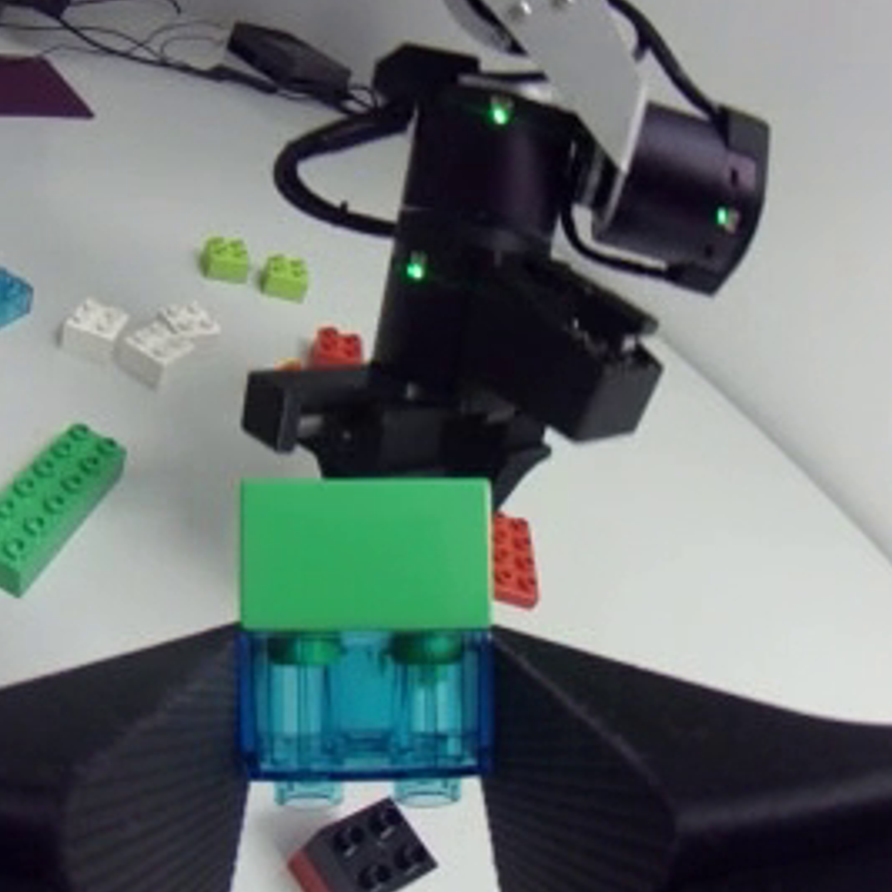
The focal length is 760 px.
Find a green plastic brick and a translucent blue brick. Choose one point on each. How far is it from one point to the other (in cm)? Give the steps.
Green plastic brick: at (365, 559), depth ≈ 9.3 cm
Translucent blue brick: at (355, 696), depth ≈ 9.0 cm
Difference in the image plane ≈ 1.7 cm
Depth difference = 9.3 - 9.0 = 0.3 cm
Straight-line distance = sqrt(difference in the image plane^2 + depth difference^2) = sqrt(1.7^2 + 0.3^2) = 1.7 cm
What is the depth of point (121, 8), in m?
1.281
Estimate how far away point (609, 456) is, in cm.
57.3
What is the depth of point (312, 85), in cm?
110.9
